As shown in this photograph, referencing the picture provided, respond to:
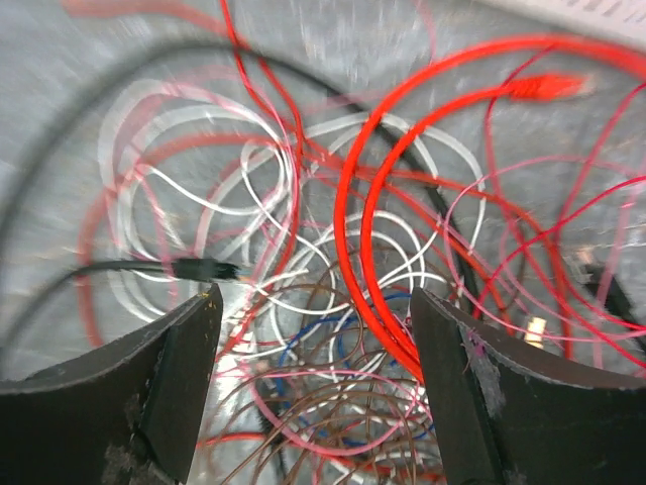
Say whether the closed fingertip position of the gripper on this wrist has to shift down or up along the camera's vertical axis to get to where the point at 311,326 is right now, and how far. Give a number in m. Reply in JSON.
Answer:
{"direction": "down", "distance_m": 0.025}

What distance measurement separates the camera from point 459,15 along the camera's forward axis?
0.234 metres

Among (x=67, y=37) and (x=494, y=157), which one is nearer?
(x=494, y=157)

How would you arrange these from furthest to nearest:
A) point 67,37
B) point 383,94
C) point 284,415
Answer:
point 67,37 → point 383,94 → point 284,415

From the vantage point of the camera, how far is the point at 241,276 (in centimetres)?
22.3

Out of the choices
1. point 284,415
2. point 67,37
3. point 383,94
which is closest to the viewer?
point 284,415

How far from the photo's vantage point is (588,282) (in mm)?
204

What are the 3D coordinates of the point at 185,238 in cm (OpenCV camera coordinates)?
(-8.0, -0.3, 23.3)

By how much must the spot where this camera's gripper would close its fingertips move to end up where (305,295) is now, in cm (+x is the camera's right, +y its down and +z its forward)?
(-0.7, 0.8, 7.1)

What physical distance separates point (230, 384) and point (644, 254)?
0.237 m

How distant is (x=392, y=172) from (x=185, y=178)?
0.404ft

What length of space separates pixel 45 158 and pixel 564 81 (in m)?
0.314

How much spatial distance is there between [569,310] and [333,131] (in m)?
0.163

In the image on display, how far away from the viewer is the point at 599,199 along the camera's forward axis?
216mm

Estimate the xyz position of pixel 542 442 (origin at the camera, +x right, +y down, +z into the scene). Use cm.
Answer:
(3.5, 3.2, 6.2)

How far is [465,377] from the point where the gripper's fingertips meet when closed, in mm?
67

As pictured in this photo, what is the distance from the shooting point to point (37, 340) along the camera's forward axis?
0.236m

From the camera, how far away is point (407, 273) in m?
0.214

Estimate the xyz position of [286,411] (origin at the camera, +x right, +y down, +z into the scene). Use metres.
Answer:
(-0.019, 0.091, 0.212)

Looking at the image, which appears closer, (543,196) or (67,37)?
(543,196)

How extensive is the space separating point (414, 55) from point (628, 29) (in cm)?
10.9

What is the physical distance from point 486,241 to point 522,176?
0.043 metres

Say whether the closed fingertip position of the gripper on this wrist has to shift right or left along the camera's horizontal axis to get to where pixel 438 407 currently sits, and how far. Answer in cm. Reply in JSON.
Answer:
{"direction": "right", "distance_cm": 3.7}

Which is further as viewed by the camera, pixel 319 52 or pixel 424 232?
pixel 319 52

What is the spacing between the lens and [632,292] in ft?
0.687

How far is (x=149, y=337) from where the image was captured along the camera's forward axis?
0.315 ft

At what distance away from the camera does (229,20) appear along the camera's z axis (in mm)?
246
